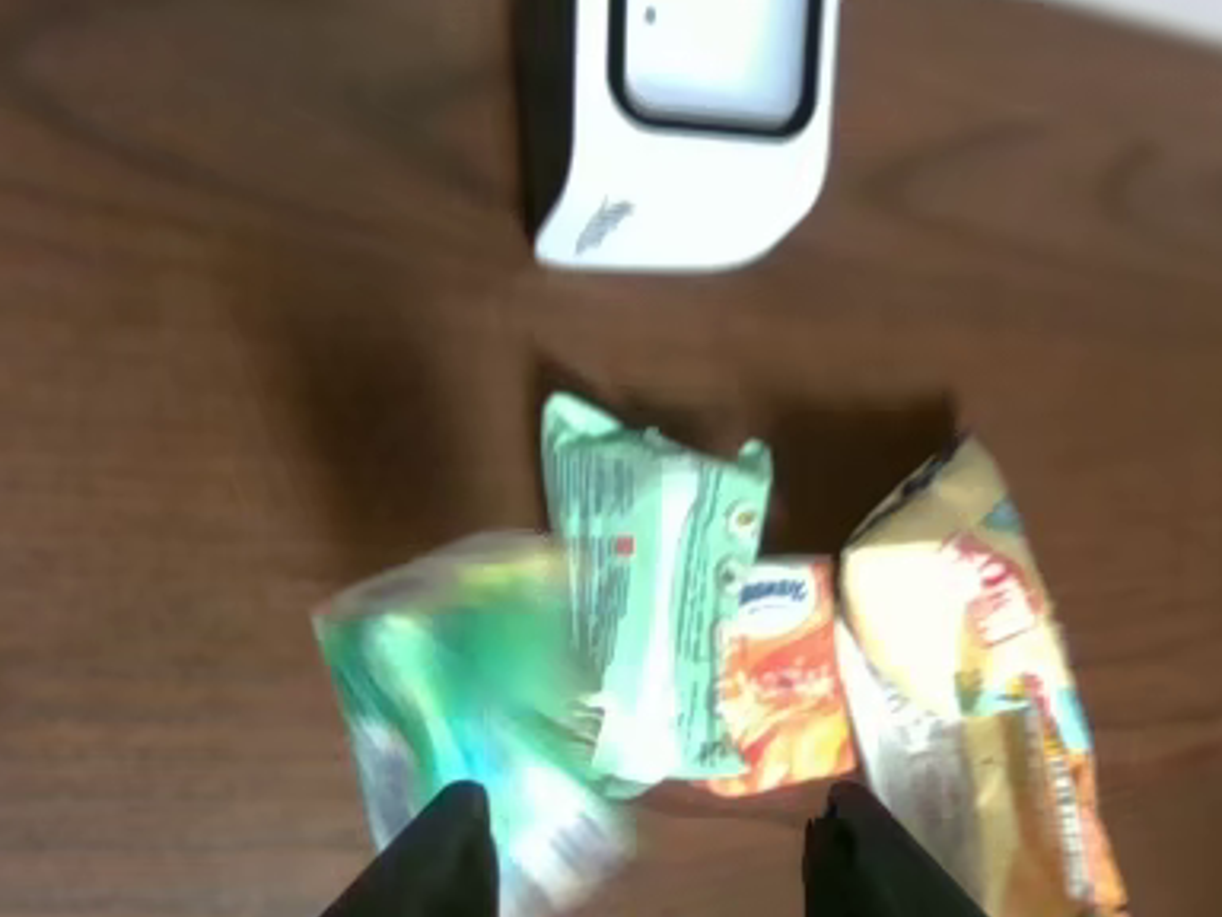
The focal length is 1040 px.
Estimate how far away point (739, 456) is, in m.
0.34
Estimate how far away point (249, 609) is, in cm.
29.5
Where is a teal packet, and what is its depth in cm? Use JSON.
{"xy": [660, 504], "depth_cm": 30.9}
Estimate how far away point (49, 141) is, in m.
0.28
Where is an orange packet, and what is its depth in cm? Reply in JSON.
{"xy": [781, 702], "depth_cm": 33.2}
